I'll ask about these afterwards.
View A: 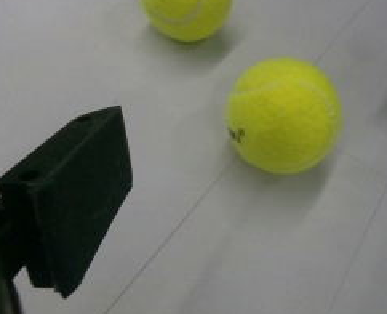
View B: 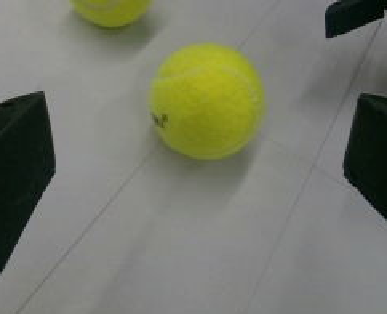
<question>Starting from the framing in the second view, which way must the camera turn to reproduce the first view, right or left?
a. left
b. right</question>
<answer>a</answer>
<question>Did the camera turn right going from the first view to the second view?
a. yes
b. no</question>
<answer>a</answer>
